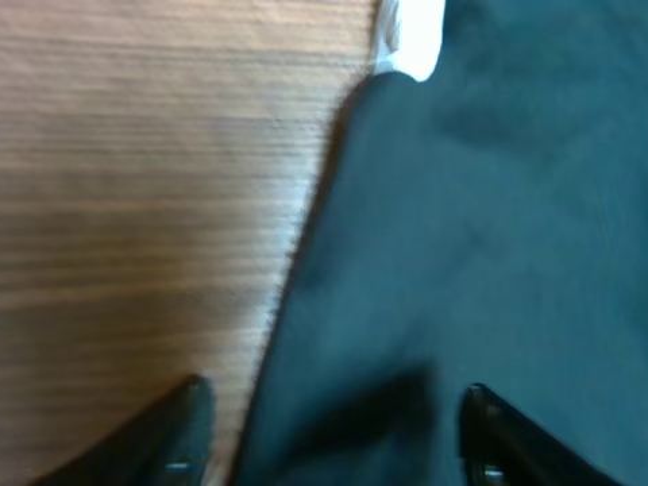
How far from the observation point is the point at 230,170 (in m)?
0.11

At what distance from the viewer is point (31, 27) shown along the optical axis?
3.93 inches

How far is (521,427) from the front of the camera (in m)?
0.07

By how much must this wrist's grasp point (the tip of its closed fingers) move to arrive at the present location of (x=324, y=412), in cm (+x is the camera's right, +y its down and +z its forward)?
(-0.2, 0.7, 1.1)

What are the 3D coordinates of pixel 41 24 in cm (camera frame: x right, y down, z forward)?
(-6.4, -4.9, 10.0)

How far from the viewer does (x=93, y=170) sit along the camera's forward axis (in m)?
0.10

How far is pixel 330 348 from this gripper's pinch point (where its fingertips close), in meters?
0.01

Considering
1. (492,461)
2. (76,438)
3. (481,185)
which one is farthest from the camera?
(481,185)

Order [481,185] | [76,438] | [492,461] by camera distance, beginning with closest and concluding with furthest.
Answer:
[492,461] < [76,438] < [481,185]

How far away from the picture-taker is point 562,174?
12.3cm

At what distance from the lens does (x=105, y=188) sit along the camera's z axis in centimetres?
10.1

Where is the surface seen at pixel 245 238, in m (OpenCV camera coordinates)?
(-0.019, -0.001, 0.106)

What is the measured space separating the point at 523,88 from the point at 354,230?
2.51 inches

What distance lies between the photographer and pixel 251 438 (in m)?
0.10

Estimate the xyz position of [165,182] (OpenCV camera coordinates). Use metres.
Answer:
(-0.037, -0.014, 0.103)

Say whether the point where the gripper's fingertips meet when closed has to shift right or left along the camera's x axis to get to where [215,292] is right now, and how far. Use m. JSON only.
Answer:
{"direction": "left", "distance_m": 0.028}

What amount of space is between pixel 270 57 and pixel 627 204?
4.35 inches

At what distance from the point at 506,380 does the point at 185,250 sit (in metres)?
0.09

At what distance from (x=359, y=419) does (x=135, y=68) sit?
10.0 centimetres

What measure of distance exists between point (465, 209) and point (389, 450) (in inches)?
2.55

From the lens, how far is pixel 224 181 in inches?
4.17

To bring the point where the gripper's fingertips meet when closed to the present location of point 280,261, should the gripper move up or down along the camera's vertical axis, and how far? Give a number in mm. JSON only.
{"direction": "up", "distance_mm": 30}

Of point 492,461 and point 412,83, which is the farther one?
point 412,83

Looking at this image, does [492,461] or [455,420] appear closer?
[492,461]

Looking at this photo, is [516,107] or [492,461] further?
[516,107]

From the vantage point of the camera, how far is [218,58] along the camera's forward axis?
10.7cm

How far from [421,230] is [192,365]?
0.213 ft
